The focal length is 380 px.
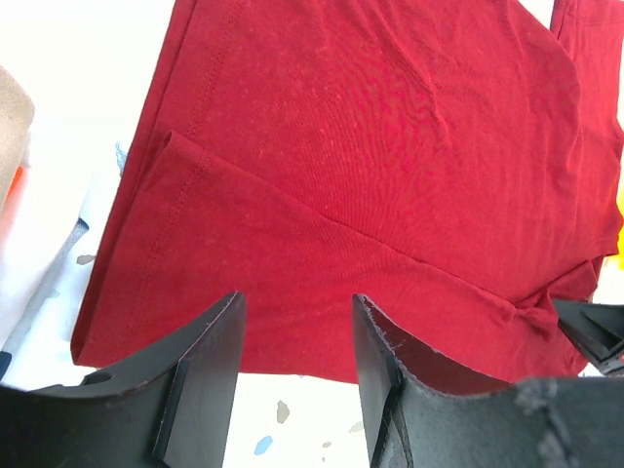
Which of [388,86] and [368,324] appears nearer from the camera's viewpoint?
[368,324]

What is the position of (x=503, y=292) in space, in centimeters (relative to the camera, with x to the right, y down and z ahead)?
(20.6, 6.2, 41.9)

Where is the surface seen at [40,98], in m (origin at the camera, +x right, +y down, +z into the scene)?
(-0.128, -0.064, 0.173)

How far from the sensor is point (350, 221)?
28.3cm

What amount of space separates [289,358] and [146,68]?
7.90 inches

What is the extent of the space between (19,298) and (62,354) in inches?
2.24

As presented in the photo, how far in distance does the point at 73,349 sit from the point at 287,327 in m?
0.126

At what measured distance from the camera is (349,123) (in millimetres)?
271

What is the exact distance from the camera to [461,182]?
1.151 feet

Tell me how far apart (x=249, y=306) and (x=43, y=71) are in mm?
163

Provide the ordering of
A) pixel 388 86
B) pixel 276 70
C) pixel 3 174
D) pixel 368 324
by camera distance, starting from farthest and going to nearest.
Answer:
pixel 388 86, pixel 276 70, pixel 3 174, pixel 368 324

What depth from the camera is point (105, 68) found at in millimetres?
185

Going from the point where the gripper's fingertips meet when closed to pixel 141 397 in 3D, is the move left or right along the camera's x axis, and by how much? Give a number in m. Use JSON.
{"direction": "left", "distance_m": 0.019}

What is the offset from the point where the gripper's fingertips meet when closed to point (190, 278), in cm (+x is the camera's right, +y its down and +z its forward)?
(-6.6, 0.0, 7.4)

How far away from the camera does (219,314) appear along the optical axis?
114 mm

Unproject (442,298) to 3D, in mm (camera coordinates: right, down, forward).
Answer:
(116, 58, 355)

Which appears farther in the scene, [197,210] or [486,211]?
[486,211]

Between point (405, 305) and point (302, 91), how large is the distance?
194mm

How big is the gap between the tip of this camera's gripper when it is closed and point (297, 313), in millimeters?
124

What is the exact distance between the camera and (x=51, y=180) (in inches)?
6.10

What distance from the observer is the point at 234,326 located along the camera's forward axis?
0.125 metres

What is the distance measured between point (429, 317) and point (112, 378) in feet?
1.038

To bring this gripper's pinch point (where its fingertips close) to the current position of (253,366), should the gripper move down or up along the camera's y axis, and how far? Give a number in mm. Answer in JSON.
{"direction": "down", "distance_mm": 62}

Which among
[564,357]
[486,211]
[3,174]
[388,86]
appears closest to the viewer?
[3,174]

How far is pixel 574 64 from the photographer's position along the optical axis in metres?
0.430

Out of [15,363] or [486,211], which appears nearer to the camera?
[15,363]

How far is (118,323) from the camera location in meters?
0.201
